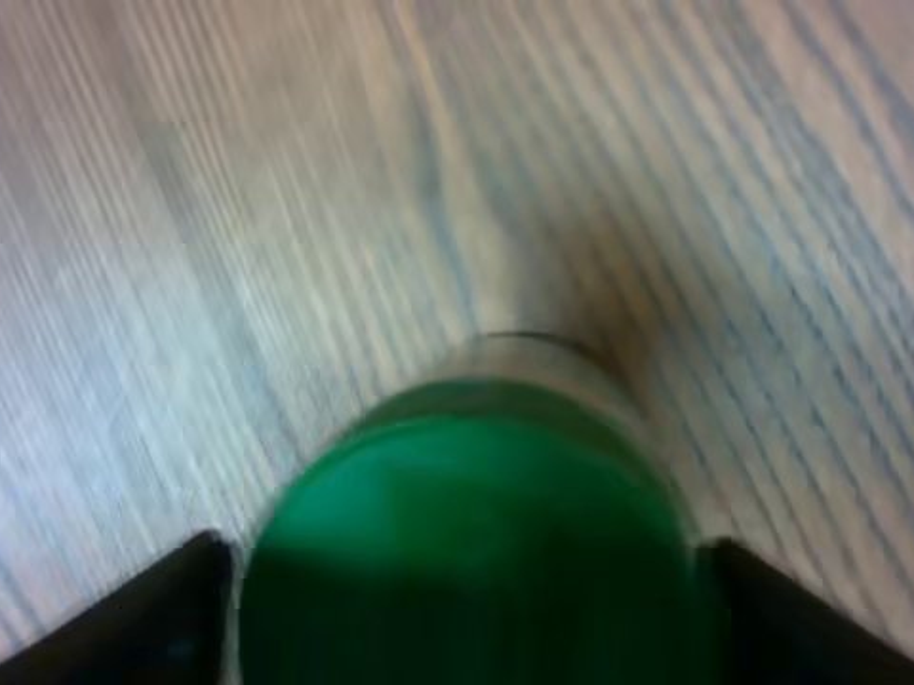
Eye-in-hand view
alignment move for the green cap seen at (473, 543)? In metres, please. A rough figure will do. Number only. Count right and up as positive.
(0.00, 0.02)

